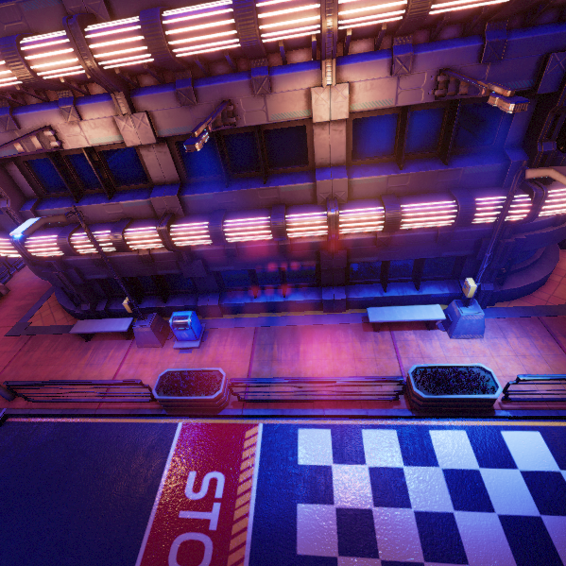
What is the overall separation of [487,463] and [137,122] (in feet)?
40.8

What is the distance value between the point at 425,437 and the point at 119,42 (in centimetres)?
1187

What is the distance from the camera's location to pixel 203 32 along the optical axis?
578 cm

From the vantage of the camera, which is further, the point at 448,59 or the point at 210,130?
the point at 448,59

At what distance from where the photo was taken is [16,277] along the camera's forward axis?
55.0ft

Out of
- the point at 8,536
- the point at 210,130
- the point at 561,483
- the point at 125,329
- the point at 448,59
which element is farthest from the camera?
the point at 125,329

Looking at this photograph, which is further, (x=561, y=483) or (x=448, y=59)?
(x=561, y=483)

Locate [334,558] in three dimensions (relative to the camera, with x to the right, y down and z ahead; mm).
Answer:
(1147, 6121, 6874)

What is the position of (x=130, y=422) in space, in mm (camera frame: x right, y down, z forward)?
(-4930, 4511, 9793)

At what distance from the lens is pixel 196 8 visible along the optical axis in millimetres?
5605

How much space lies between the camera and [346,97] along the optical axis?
7.03m

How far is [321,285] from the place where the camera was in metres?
11.8

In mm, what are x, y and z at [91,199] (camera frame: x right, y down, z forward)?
(-6183, -2688, 9568)

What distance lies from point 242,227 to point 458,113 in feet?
20.3

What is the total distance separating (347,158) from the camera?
860cm

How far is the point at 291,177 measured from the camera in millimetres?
8831

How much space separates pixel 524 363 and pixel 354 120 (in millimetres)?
8904

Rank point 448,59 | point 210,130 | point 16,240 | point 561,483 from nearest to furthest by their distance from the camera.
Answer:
1. point 210,130
2. point 448,59
3. point 561,483
4. point 16,240

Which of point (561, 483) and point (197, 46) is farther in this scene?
point (561, 483)

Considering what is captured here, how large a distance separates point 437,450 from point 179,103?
1117cm

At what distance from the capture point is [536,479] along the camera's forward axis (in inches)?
296

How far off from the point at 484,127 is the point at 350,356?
7.70m

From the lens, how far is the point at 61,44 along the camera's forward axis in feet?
19.7
